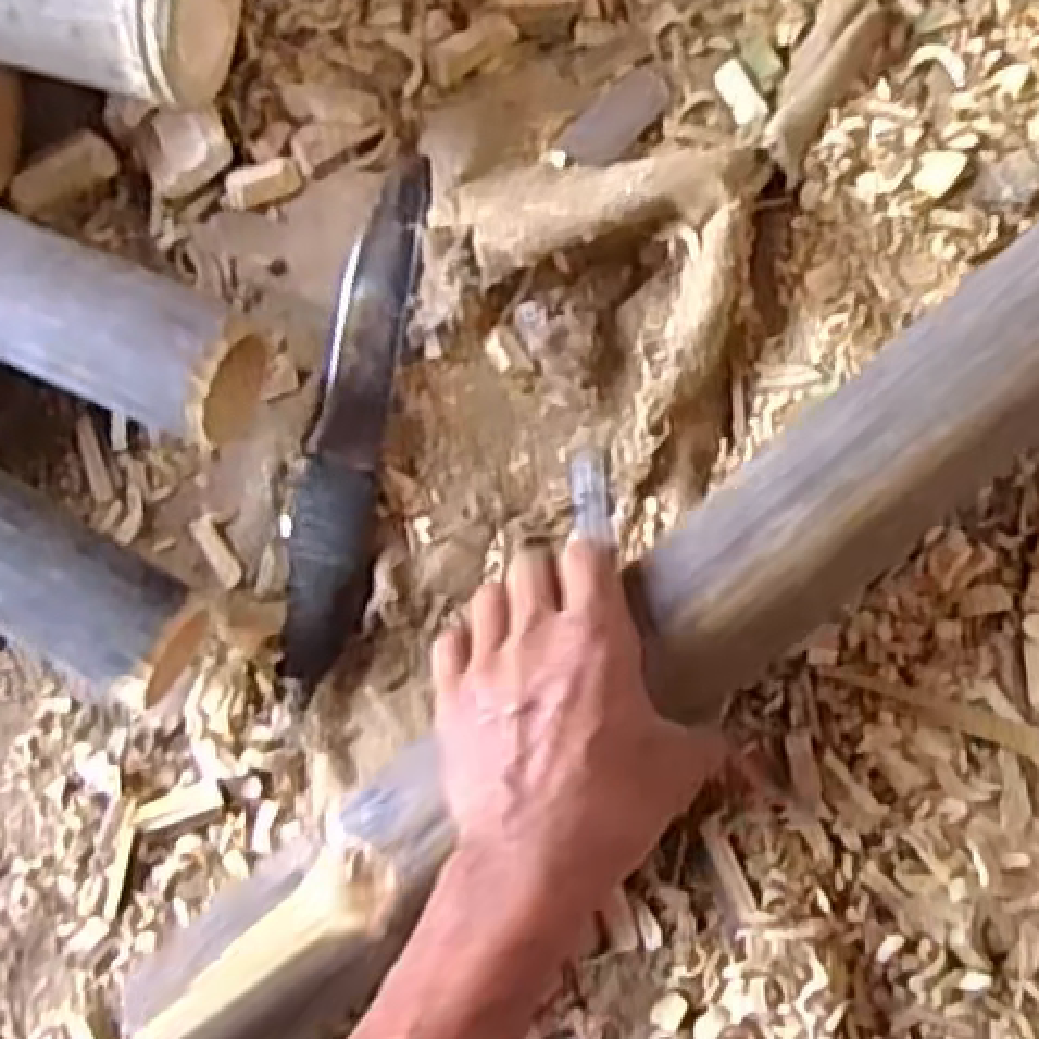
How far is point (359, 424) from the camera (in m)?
0.636
